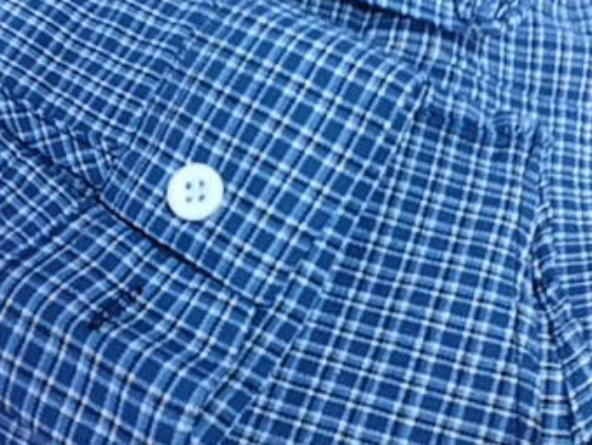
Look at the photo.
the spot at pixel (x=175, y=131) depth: 5.2 inches
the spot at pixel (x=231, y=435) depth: 4.6 inches
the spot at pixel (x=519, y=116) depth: 5.7 inches
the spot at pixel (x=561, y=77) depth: 5.9 inches
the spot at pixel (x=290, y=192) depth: 5.0 inches
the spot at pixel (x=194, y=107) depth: 5.2 inches
